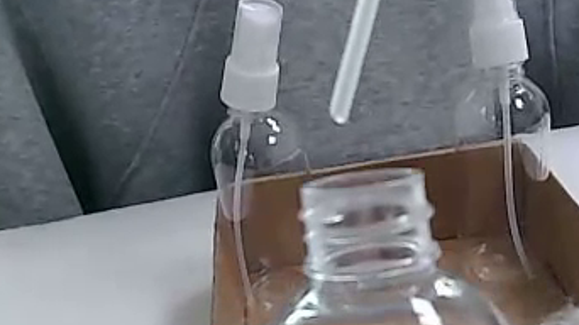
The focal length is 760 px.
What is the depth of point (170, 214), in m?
0.502
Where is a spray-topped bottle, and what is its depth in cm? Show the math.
Location: (501, 105)
Opposite edges: (456, 120), (549, 120)
Size in pixels = 549 - 456 = 93 px
True size ≈ 4.2 cm
Depth = focal length * true size / size in pixels = 760 * 4.2 / 93 = 34.3 cm
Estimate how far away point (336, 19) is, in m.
0.480
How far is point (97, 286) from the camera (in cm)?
44.0
